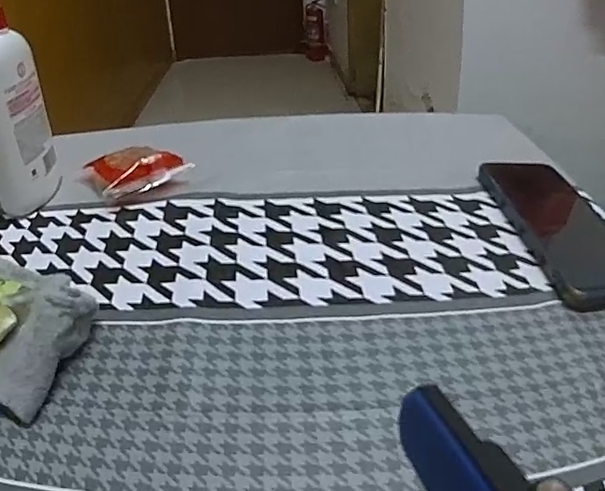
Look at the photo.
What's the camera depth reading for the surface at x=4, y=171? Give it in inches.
12.5
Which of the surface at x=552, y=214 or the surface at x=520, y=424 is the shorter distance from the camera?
surface at x=520, y=424
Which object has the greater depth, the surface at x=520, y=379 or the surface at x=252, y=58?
surface at x=252, y=58
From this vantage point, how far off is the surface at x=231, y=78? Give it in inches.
123.9
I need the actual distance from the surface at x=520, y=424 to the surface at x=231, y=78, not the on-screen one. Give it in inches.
127.2
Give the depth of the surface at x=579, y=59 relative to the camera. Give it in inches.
46.6
